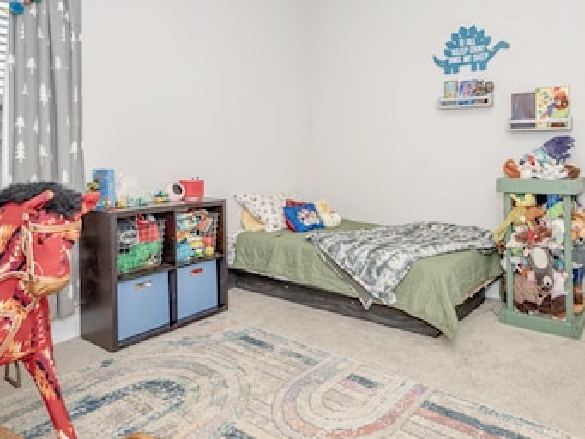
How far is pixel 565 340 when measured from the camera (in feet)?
7.56

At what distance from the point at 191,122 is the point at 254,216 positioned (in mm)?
866

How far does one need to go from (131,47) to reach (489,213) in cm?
273

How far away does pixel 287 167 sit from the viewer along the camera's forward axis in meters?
4.11

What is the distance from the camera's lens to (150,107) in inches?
123

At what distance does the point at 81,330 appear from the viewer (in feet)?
9.50

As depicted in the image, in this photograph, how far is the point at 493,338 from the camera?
2.40 meters

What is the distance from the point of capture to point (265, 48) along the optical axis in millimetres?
3787

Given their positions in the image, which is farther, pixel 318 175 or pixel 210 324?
pixel 318 175

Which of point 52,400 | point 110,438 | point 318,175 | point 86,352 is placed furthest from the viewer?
point 318,175

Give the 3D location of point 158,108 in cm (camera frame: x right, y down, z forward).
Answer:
(-89, -79, 316)

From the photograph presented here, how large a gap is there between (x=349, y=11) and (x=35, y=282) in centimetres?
338

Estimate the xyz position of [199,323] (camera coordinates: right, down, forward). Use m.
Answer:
(-0.54, 0.63, 2.96)

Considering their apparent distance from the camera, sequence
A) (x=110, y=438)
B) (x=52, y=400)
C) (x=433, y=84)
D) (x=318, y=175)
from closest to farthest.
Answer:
1. (x=52, y=400)
2. (x=110, y=438)
3. (x=433, y=84)
4. (x=318, y=175)

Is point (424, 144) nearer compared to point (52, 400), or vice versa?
point (52, 400)

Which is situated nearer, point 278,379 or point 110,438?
point 110,438

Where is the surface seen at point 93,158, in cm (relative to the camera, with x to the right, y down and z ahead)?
(-117, -40, 289)

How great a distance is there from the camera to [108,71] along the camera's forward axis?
2.90 meters

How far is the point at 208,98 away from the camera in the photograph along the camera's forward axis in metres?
3.44

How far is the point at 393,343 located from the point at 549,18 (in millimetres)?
2373

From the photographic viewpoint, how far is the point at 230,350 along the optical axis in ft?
8.22

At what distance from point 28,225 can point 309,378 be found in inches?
52.8

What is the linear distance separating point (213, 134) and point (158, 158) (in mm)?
503
